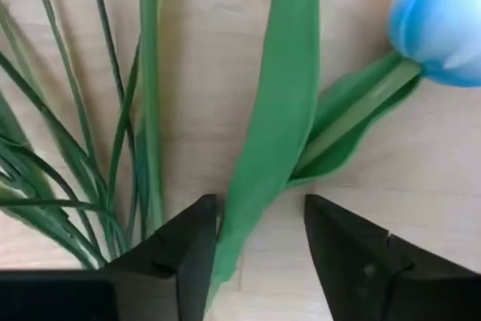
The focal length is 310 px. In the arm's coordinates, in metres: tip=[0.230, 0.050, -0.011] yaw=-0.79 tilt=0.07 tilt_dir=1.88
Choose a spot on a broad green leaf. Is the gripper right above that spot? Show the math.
Broad green leaf: pixel (271, 143)
Spot straight below the gripper: (259, 206)
Error right in the picture ≈ 0.003 m
Error up in the picture ≈ 0.025 m
Picture right, in the arm's axes = (cos(yaw), sin(yaw)) = (cos(-0.79), sin(-0.79)) = (0.704, -0.710)
Picture up, in the arm's axes = (-sin(yaw), cos(yaw)) = (0.710, 0.704)
Move = error right × picture right + error up × picture up = 0.003 × (0.704, -0.710) + 0.025 × (0.710, 0.704) = (0.020, 0.015) m
New position = tip + move = (0.230, 0.050) + (0.020, 0.015) = (0.250, 0.065) m
Distance to move = √(0.020² + 0.015²) = 0.025 m
Lined up (within 0.02 m)? 0.025 ≥ 0.02, so no
